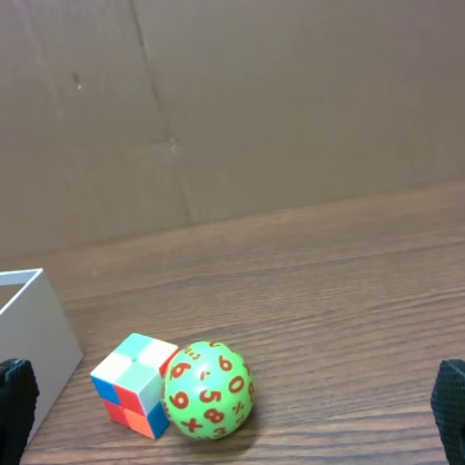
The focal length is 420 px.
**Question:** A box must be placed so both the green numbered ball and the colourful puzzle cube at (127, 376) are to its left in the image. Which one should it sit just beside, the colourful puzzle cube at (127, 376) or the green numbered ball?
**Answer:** the green numbered ball

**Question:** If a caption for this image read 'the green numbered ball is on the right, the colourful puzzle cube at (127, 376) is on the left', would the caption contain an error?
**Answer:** no

